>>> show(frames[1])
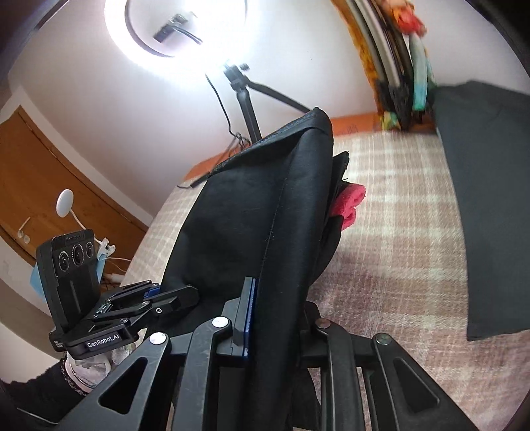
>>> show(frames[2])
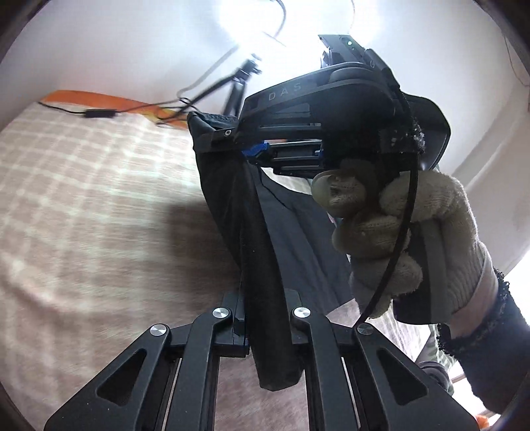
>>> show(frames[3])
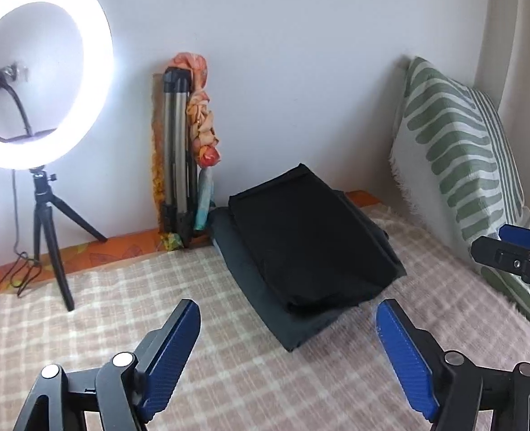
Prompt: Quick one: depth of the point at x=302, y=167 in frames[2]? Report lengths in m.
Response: Somewhere near 0.171 metres.

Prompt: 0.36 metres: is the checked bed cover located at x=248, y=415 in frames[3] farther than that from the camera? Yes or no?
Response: no

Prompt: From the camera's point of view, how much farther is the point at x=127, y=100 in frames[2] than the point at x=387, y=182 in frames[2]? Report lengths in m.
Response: By about 0.253 metres.

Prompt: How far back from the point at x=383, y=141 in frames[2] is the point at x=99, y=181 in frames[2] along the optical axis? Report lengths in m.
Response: 0.108 metres farther.

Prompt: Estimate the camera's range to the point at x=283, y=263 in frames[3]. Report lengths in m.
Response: It's about 0.332 metres away.

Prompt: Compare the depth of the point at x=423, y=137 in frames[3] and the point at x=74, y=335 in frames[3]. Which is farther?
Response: The more distant is the point at x=423, y=137 in frames[3].

